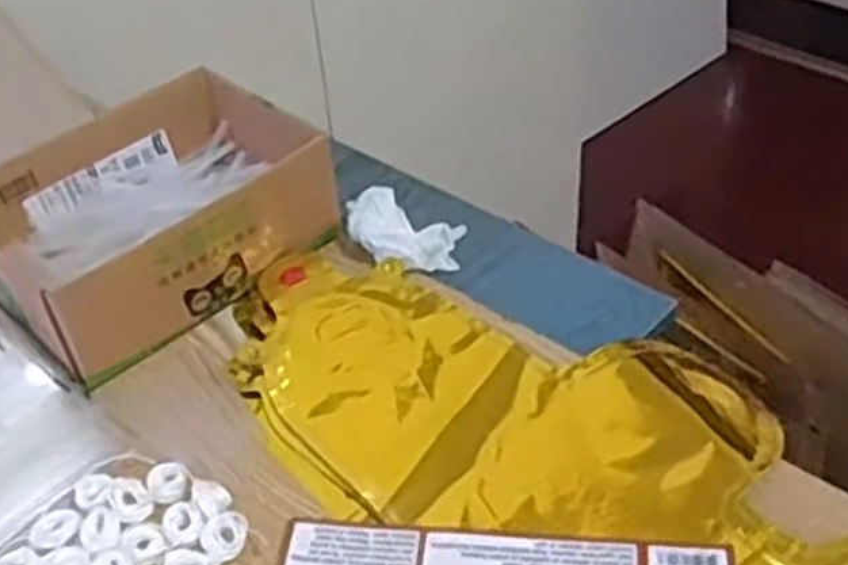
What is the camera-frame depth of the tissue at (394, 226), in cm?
62.5
